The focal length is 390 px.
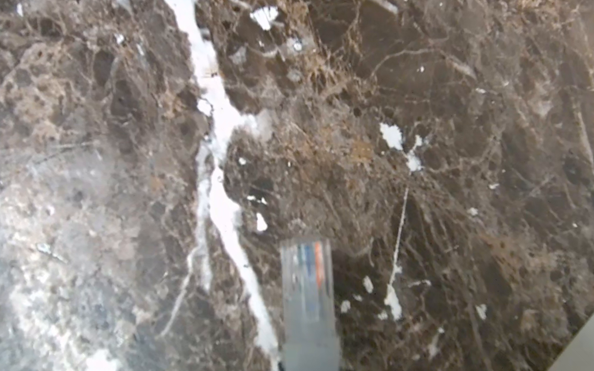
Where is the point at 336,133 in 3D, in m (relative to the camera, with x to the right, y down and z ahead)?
(0.015, -0.018, 0.141)

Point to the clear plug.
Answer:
[306, 273]

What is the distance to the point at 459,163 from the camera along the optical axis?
0.146 metres

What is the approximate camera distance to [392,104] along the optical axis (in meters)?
0.146

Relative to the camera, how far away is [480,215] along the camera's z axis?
0.473ft

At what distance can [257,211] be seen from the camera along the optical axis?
132 mm

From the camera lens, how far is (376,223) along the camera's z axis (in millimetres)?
137

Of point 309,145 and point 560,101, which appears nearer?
point 309,145

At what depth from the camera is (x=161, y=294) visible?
123 mm

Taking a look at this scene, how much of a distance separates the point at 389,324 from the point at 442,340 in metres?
0.020

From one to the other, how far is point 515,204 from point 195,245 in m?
0.120

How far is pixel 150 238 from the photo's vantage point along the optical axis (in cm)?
12.5

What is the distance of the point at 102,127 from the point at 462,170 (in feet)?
0.421

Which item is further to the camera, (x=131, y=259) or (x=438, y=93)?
(x=438, y=93)

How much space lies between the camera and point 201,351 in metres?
0.122

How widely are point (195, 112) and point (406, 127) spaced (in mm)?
77

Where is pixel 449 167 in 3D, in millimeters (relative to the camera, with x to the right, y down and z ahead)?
(58, -6, 145)

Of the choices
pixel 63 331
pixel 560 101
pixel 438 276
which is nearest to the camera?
pixel 63 331
